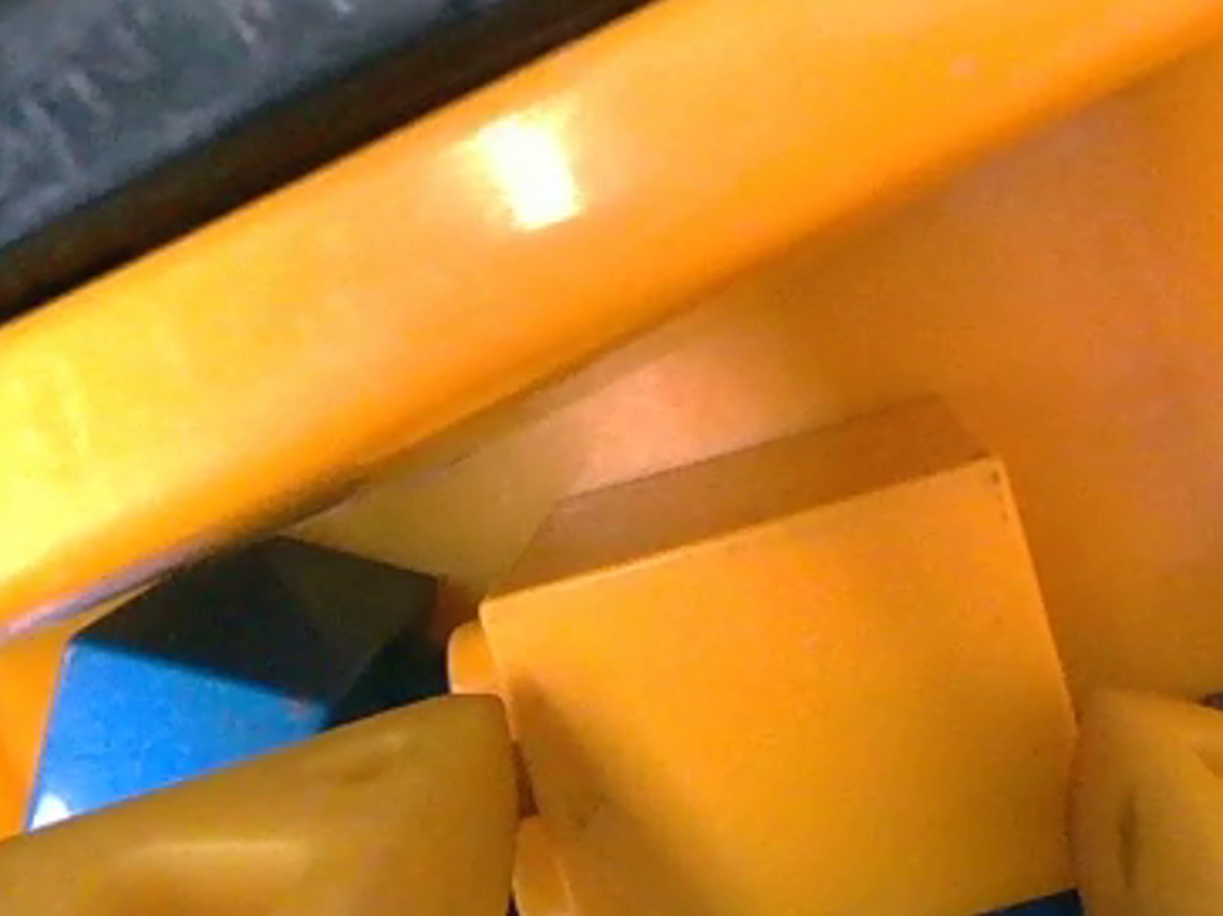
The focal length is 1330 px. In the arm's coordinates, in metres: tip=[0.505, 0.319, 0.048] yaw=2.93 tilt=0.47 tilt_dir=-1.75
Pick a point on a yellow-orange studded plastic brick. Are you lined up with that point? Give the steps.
Yellow-orange studded plastic brick: at (776, 671)
Going straight down, the gripper lands at: (797, 761)
Offset right in the picture ≈ -0.001 m
Offset up in the picture ≈ 0.006 m
Picture right, in the arm's axes = (cos(yaw), sin(yaw)) = (cos(2.93), sin(2.93)) = (-0.978, 0.210)
Picture up, in the arm's axes = (-sin(yaw), cos(yaw)) = (-0.210, -0.978)
Move = offset right · picture right + offset up · picture up = -0.001 · (-0.978, 0.210) + 0.006 · (-0.210, -0.978) = (0.000, -0.006) m
Target = tip + move = (0.505, 0.319) + (0.000, -0.006) = (0.505, 0.313) m
Distance to move = √(0.000² + (-0.006)²) = 0.006 m
Lined up (within 0.02 m)? 0.006 < 0.02, so yes
